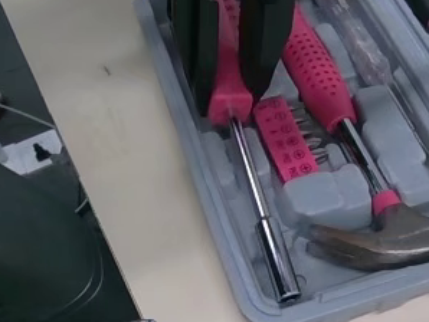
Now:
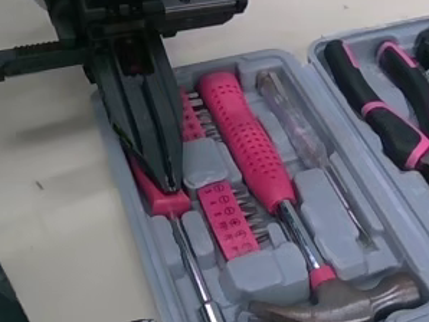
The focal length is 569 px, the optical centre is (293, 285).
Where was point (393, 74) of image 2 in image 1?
out of view
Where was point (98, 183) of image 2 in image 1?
[144, 97]
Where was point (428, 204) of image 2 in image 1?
out of view
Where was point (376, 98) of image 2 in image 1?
out of view
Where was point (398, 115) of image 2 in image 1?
out of view
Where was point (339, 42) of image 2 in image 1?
out of view
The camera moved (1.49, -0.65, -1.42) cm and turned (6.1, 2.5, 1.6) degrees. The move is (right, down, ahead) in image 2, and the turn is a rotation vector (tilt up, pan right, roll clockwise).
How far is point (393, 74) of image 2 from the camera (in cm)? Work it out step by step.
Match in image 1: out of view, so can't triangulate
Depth ≈ 33.8 cm
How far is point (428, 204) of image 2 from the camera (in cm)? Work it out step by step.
Match in image 1: out of view, so can't triangulate
Depth ≈ 28.2 cm
